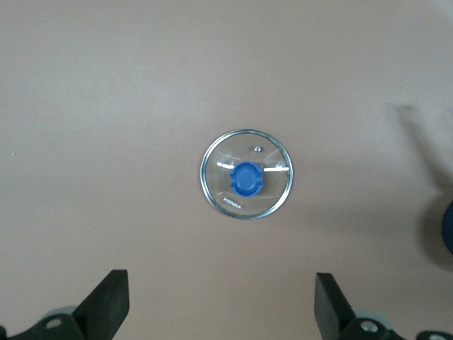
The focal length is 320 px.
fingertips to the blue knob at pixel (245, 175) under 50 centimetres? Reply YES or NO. YES
